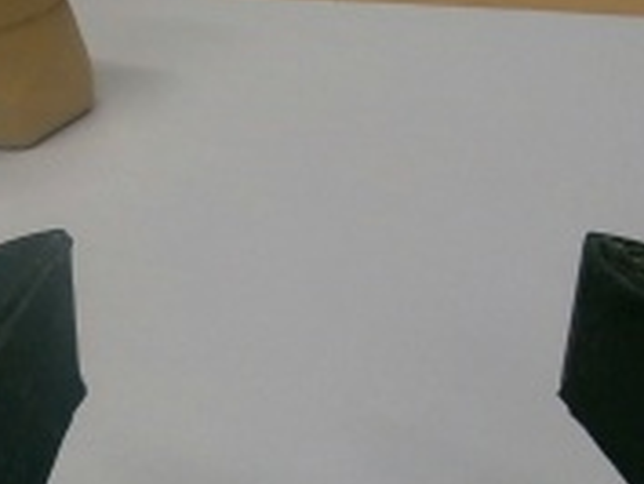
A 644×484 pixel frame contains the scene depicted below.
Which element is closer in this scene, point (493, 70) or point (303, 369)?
point (303, 369)

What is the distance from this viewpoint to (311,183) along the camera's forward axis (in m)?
0.313

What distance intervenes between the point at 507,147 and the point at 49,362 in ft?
0.838

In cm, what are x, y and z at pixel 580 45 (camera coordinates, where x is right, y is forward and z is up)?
(12.0, 38.2, 9.2)

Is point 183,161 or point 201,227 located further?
point 183,161

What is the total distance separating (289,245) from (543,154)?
0.105m

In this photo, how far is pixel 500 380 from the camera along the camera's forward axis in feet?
0.725

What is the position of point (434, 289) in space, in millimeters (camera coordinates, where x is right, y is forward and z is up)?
(35, 255, -15)

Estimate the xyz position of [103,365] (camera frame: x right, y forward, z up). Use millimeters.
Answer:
(-68, 241, -39)

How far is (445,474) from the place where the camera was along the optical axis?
0.198 m

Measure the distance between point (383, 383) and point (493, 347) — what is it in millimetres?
34

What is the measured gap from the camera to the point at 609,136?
0.315 m

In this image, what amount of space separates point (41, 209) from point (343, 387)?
0.165 meters

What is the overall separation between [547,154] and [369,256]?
0.088 meters

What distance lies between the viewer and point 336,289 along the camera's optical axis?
260mm

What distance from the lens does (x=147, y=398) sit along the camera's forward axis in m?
0.228

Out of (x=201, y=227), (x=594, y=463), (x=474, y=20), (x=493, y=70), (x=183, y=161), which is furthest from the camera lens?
(x=474, y=20)

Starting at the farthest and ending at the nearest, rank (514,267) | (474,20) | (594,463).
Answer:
(474,20)
(514,267)
(594,463)

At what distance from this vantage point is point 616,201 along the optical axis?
0.281 meters

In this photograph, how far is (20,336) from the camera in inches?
3.17

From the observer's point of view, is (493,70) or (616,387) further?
(493,70)

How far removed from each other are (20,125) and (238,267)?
5.92 inches

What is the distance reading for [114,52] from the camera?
44.4 cm
